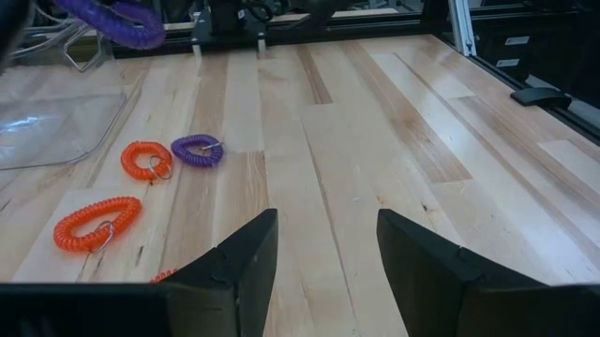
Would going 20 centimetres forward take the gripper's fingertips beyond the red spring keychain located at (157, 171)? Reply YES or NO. YES
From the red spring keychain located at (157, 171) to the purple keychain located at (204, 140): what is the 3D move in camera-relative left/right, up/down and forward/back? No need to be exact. right by 3 centimetres; up by 3 centimetres; forward by 3 centimetres
